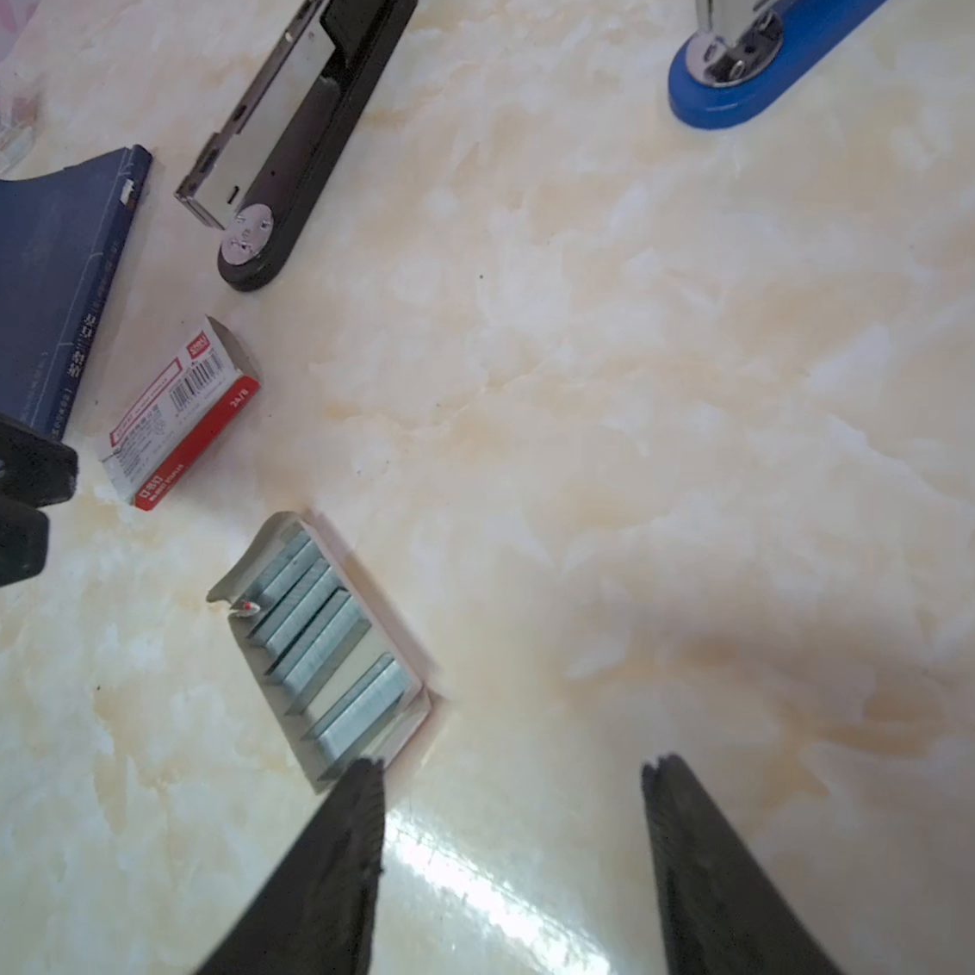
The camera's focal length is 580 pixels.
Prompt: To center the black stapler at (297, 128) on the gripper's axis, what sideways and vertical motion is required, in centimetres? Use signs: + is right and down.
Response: (-9.3, -9.5)

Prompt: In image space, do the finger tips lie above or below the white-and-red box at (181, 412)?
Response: below

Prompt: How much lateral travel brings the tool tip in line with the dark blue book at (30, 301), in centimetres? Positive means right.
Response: -25.2

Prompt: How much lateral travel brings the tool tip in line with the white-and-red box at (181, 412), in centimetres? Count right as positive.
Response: -12.7

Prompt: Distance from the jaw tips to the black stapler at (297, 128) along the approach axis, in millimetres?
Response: 238

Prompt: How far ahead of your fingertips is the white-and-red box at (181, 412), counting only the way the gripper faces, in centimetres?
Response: 15.2

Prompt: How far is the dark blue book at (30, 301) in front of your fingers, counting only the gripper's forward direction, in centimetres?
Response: 25.2

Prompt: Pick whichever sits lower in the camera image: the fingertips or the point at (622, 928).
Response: the point at (622, 928)

